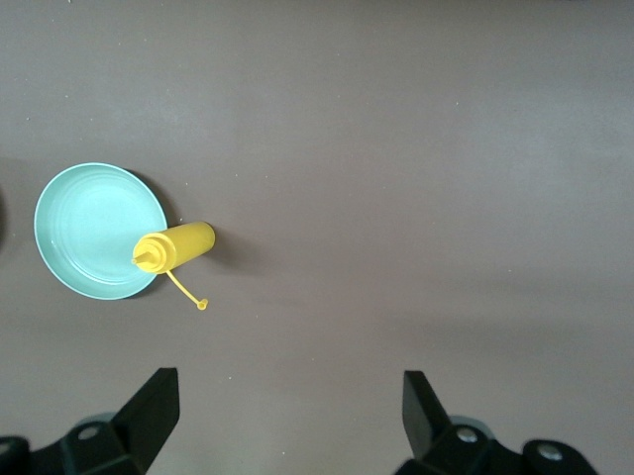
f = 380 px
Query: At what distance from the camera does point (37, 110) appear? Roughly is fine.
Result: The camera is 55 cm from point (37, 110).
Query: What distance separates point (605, 30) from the camera? Roughly is fine.
Result: Close to 48 cm.
Query: Point (264, 63) to point (527, 267), how far? Roughly is fine.
Result: About 46 cm, straight-line.
Query: please estimate depth for point (532, 337)
Roughly is fine.
Result: Somewhere near 55 cm.
Query: How far is point (264, 63) from where the picture was taken? Roughly is fine.
Result: 51 cm, roughly.
